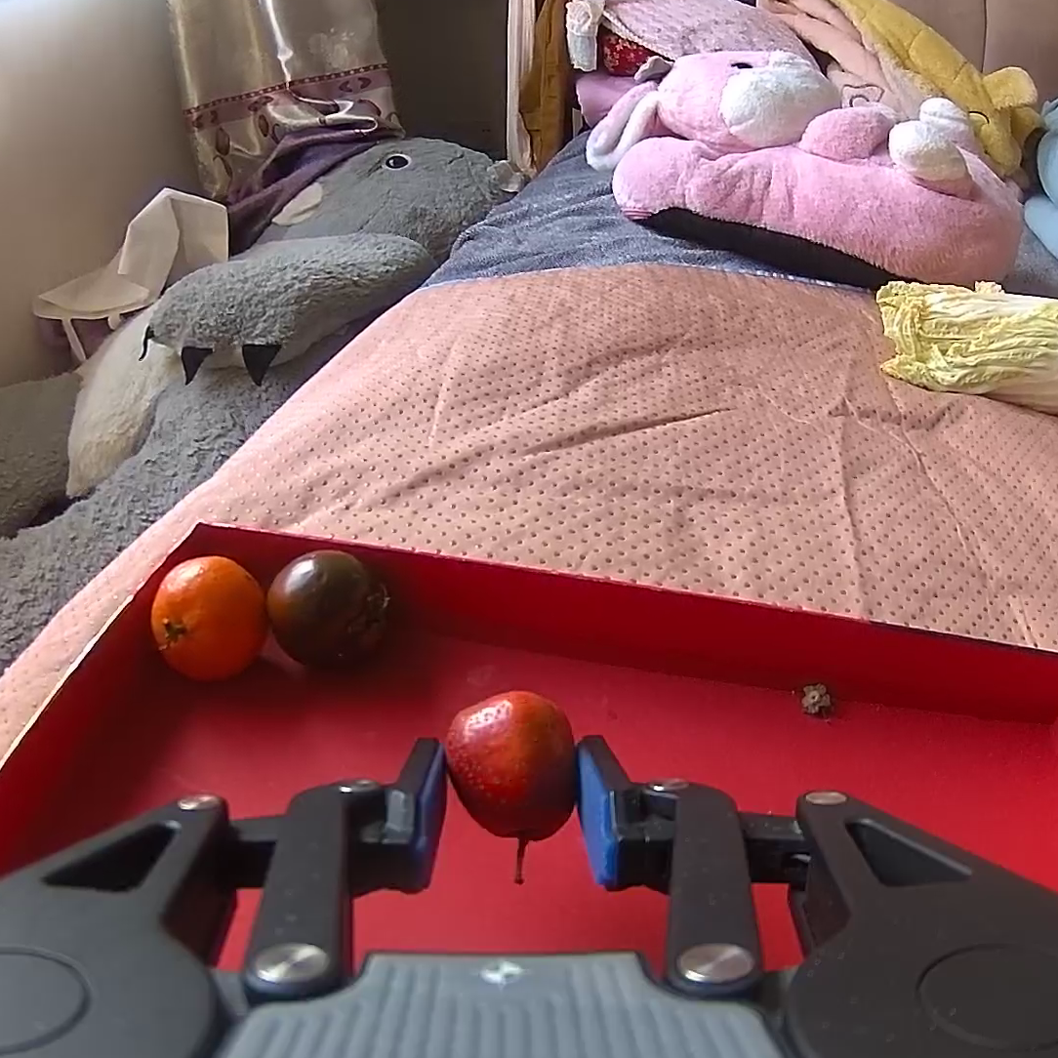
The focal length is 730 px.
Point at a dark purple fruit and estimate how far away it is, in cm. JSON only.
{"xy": [329, 608], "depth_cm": 21.9}
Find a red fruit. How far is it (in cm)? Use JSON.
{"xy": [509, 776], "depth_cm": 13.5}
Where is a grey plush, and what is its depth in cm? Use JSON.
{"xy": [6, 522], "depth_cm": 71.4}
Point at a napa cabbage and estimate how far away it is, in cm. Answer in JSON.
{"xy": [1010, 355], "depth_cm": 35.8}
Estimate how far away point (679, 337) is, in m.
0.41
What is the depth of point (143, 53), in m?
0.96
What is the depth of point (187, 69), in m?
1.03
